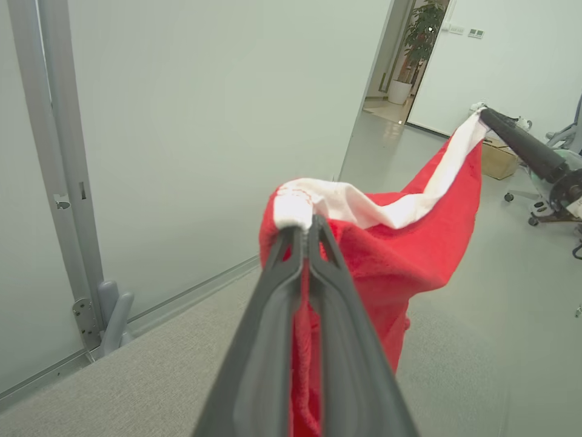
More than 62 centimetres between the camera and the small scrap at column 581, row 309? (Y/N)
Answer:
Y.
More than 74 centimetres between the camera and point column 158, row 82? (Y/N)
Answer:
N.
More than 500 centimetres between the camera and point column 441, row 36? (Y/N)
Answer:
N.
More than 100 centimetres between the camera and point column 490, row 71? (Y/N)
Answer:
Y.
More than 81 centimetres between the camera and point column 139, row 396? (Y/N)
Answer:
N.
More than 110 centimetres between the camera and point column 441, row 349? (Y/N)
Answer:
N.
